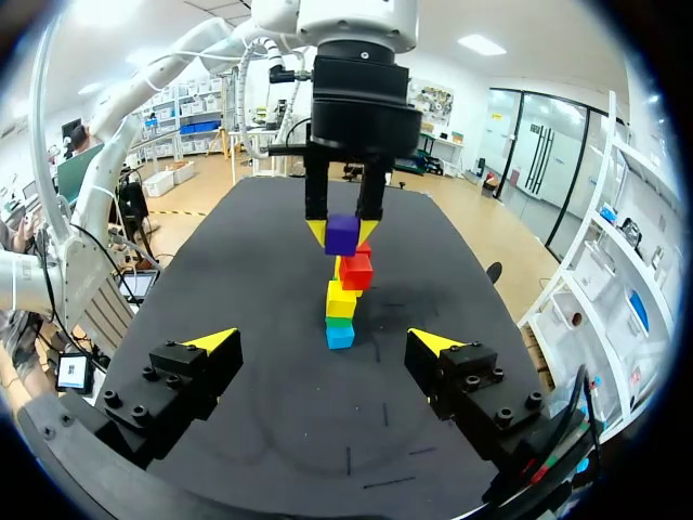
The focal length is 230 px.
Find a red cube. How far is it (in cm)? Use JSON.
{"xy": [354, 268], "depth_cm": 23.9}
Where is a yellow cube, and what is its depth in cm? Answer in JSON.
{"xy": [340, 300], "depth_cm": 24.2}
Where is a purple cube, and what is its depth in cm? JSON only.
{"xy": [342, 226], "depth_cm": 21.4}
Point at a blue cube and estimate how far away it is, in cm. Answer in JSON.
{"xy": [340, 336], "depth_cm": 27.0}
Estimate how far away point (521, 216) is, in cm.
291.4
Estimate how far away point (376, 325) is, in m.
0.321
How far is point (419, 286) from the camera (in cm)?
39.6
